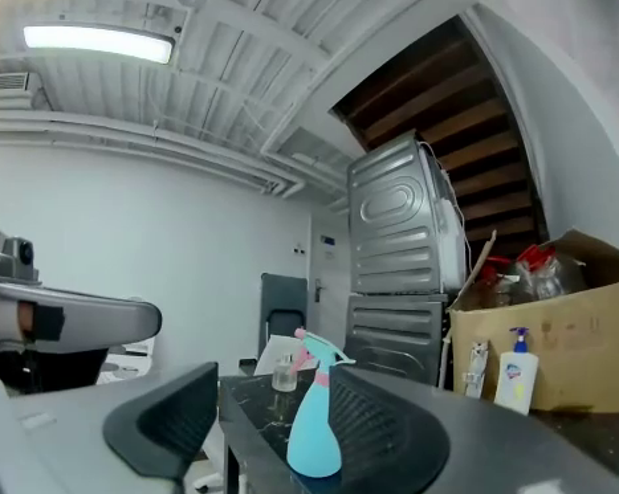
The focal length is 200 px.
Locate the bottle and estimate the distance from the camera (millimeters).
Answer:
[313, 419], 204 millimeters

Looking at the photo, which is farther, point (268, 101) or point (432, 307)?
point (268, 101)

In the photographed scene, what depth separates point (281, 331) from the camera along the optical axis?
2.090 metres

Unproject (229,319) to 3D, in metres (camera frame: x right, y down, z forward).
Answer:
(-0.835, 0.777, 1.927)

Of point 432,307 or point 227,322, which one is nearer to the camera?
point 432,307

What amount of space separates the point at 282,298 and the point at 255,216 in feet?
3.477

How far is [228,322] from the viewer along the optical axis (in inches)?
75.20

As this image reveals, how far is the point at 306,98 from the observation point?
1415 mm

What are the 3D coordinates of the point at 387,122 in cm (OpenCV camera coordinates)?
(68.5, -105.3, 157.7)

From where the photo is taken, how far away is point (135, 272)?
1.443 meters

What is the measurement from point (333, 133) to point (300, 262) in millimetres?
1604

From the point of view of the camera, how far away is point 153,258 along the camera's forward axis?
157.5 centimetres

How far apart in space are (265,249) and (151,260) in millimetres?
1291

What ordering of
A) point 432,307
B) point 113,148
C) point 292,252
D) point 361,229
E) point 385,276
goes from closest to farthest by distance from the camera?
point 432,307, point 385,276, point 361,229, point 113,148, point 292,252

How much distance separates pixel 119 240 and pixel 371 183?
7.107ft

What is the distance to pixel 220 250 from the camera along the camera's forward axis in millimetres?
2038

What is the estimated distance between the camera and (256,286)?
2.213 metres

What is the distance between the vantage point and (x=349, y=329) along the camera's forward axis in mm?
1041
